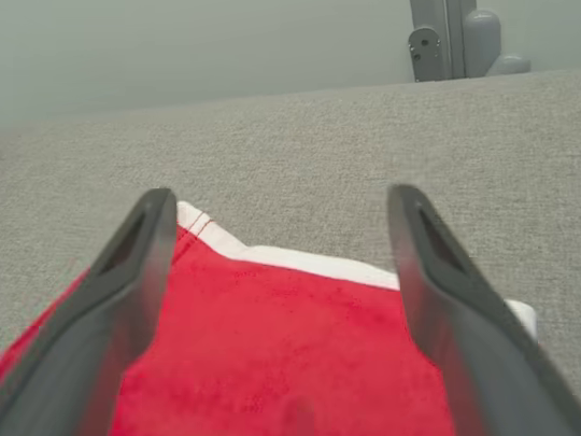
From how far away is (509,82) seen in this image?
1.047 feet

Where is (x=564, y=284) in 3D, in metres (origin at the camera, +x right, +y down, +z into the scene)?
(0.102, 0.024, 0.206)

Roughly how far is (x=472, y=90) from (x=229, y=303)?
0.665 feet

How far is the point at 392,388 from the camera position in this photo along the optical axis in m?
0.182

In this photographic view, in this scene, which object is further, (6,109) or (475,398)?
(6,109)

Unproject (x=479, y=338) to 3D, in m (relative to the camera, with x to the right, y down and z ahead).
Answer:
(0.027, 0.017, 0.079)

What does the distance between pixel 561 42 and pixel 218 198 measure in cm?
49.5

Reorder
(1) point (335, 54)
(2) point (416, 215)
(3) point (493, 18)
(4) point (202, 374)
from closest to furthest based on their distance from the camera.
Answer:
(2) point (416, 215)
(4) point (202, 374)
(3) point (493, 18)
(1) point (335, 54)

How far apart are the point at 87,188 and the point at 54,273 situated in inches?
2.80

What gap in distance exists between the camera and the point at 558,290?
20.5 centimetres

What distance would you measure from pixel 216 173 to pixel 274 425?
0.165 meters

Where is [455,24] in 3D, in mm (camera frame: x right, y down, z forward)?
(192, -224, 605)

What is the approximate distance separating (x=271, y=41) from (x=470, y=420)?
25.65 inches

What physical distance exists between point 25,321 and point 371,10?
19.99 inches

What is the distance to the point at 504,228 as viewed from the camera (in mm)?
231

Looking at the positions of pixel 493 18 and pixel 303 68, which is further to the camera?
pixel 303 68

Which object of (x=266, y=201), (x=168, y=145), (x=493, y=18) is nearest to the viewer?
(x=266, y=201)

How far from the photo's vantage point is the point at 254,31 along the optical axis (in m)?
0.664

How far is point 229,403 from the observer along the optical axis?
19.1cm

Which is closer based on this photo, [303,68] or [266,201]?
[266,201]

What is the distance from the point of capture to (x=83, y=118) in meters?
0.427

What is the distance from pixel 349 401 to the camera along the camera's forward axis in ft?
0.598

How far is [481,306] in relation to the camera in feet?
0.270
